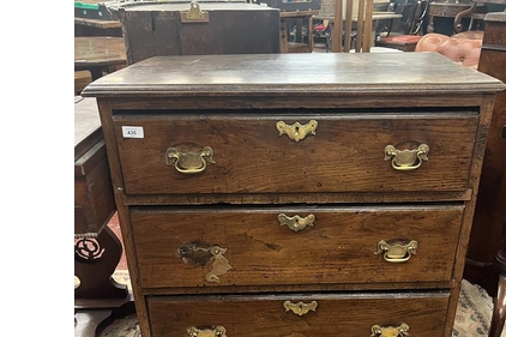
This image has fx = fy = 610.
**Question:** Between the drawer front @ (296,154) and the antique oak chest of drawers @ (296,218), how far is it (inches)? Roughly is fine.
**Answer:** 6 inches.

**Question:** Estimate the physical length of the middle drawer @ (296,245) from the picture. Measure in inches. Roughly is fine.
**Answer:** 28 inches.

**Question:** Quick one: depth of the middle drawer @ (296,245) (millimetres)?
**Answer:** 1319 millimetres.

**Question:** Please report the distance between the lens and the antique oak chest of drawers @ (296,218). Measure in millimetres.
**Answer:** 1284 millimetres.

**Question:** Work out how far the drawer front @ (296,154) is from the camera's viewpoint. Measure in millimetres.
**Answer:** 1226 millimetres.

